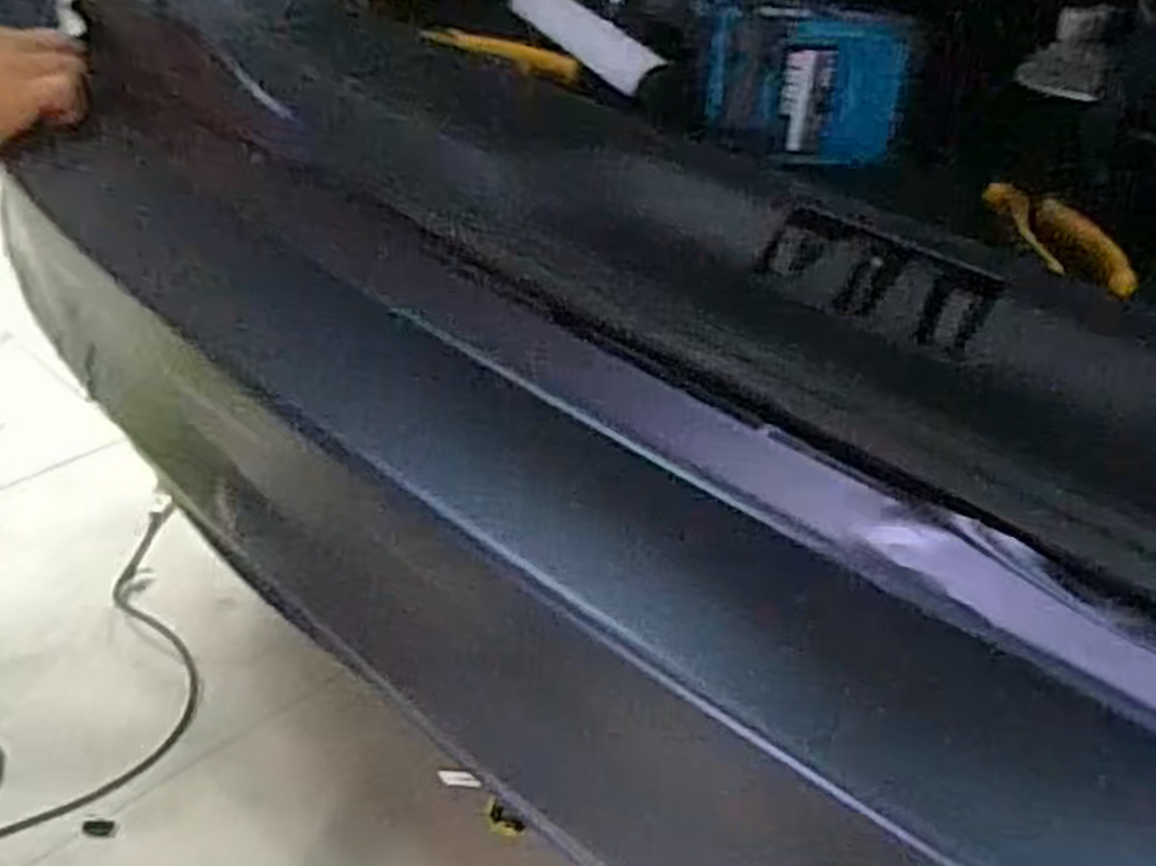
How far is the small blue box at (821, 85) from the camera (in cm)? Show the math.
Endpoints: (699, 81), (913, 81)
Physical size ≈ 11.9 cm
Apparent size = 913 − 699 = 214 px
Focal length ≈ 1030 px
Depth = focal length × physical size ÷ apparent size = 1030 × 11.9 ÷ 214 = 57.3 cm
